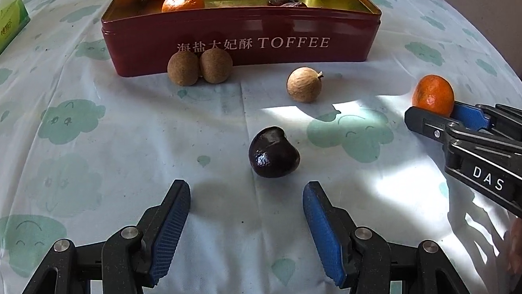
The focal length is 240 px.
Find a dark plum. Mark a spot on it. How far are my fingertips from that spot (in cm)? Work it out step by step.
Where the fingertips would meet: pixel (245, 184), depth ≈ 13.1 cm
Dark plum: pixel (273, 153), depth ≈ 12.2 cm
Forward = object depth − fingertip depth = 12.2 − 13.1 = -0.9 cm
Right of the fingertips ≈ 1.4 cm
Down from the fingertips ≈ -1.9 cm
Distance = √(forward² + right² + down²) = √((-0.9)² + 1.4² + (-1.9)²) = 2.5 cm
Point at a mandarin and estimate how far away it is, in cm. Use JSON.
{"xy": [433, 95], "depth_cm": 14.1}
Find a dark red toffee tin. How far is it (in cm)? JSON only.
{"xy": [244, 48], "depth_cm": 18.0}
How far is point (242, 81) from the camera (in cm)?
18.1
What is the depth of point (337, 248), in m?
0.069
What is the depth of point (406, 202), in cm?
12.3
